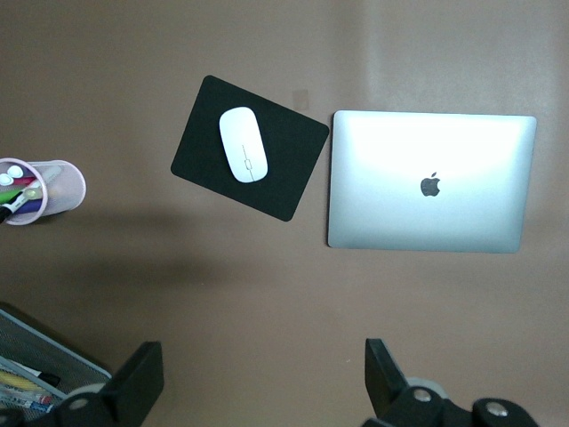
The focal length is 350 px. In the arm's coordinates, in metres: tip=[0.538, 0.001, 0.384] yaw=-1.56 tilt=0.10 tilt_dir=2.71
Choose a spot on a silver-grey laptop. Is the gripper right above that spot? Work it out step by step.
Silver-grey laptop: pixel (421, 181)
Where the gripper would land: (291, 212)
Offset right in the image ≈ 0.202 m
Offset up in the image ≈ 0.046 m
Image right, in the arm's axes = (cos(yaw), sin(yaw)) = (cos(-1.56), sin(-1.56)) = (0.011, -1.000)
Image up, in the arm's axes = (-sin(yaw), cos(yaw)) = (1.000, 0.011)
Move = offset right × image right + offset up × image up = 0.202 × (0.011, -1.000) + 0.046 × (1.000, 0.011) = (0.048, -0.201) m
New position = tip + move = (0.538, 0.001) + (0.048, -0.201) = (0.586, -0.200) m
Length of the move = √(0.048² + (-0.201)²) = 0.207 m
Lined up (within 0.02 m)? 0.207 ≥ 0.02, so no
